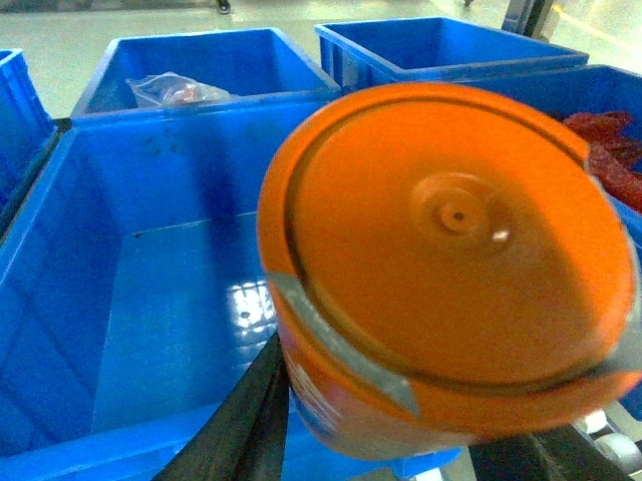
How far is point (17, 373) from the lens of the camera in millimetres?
252

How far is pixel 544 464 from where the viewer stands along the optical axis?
66 millimetres

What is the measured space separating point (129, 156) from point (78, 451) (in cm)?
39.4

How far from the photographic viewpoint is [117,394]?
0.370 metres

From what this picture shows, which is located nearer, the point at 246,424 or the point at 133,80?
the point at 246,424

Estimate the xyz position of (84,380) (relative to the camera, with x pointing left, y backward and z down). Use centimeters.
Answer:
(21.2, -34.7, 11.3)

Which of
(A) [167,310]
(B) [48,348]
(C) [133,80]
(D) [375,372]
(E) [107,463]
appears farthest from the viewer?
(C) [133,80]

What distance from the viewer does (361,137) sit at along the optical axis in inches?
2.41

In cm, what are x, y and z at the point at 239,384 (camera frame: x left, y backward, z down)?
(1.8, -7.9, 2.7)

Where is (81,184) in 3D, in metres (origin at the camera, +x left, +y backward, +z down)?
(0.263, -0.425, -0.070)

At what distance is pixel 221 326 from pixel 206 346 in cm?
2.8

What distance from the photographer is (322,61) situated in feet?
2.983

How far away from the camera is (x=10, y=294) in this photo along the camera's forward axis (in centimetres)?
26.2

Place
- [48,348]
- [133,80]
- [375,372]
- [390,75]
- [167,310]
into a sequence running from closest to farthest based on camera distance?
1. [375,372]
2. [48,348]
3. [167,310]
4. [390,75]
5. [133,80]

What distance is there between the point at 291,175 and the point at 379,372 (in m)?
0.032

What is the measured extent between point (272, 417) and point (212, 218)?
527mm

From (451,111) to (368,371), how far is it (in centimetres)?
4.2

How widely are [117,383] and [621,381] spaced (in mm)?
415

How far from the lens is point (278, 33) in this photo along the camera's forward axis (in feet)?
2.768

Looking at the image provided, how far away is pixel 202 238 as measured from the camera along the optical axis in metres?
0.547

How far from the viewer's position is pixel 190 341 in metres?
0.423

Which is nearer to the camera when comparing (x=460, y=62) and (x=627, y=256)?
(x=627, y=256)

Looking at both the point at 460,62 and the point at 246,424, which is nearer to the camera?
the point at 246,424
